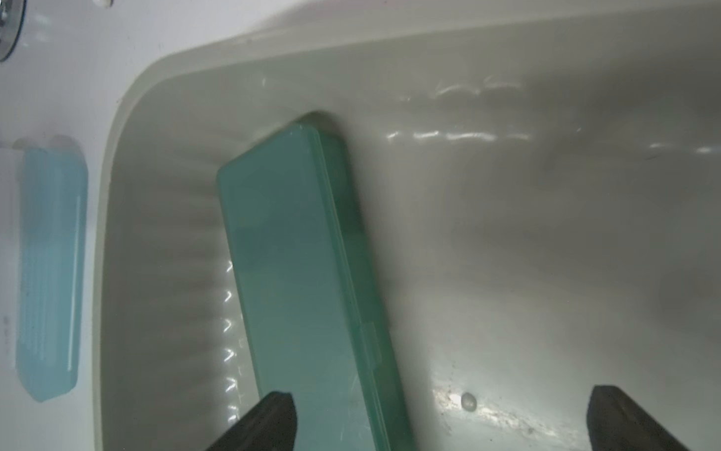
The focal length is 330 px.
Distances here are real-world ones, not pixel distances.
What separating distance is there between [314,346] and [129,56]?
0.264 meters

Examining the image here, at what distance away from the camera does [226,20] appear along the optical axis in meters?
0.220

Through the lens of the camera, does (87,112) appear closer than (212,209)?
No

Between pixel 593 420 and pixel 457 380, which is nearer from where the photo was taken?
pixel 593 420

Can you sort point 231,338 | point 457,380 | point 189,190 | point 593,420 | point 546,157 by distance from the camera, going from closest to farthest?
point 593,420
point 546,157
point 457,380
point 189,190
point 231,338

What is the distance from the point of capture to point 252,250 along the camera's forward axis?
17.7 centimetres

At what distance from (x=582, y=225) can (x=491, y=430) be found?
90 millimetres

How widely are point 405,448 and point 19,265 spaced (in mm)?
456

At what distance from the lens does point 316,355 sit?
160 millimetres

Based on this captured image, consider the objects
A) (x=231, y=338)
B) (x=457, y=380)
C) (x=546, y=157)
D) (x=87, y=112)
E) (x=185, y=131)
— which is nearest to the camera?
(x=546, y=157)

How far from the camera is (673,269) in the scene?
0.099 metres

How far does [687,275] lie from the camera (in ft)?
0.319

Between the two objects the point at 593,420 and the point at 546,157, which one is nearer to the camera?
the point at 593,420

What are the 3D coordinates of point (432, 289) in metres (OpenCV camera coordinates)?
(0.034, 0.027, 0.150)

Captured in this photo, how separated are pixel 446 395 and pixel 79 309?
13.66 inches

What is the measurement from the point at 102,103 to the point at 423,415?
1.098 feet

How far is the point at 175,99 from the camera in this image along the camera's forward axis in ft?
0.495

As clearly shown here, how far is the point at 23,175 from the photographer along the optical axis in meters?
0.399

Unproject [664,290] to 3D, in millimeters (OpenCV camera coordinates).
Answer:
(105, 21, 101)

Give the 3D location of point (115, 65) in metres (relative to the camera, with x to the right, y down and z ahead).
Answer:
(-0.192, -0.120, 0.295)

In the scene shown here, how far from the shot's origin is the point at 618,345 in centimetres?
11.0

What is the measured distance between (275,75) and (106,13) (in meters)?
0.267

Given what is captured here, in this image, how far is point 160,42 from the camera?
26.0 cm
